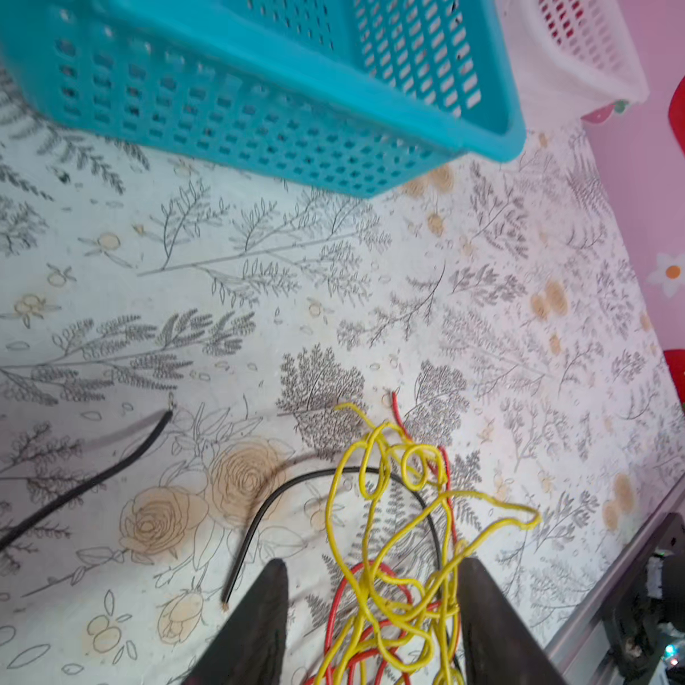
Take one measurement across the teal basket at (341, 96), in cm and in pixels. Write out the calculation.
True size: about 23.6 cm
Opposite edges: (26, 98), (516, 98)
Apparent size = 516 - 26 = 490 px
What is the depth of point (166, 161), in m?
0.206
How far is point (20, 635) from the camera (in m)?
0.137
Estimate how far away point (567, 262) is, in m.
0.446
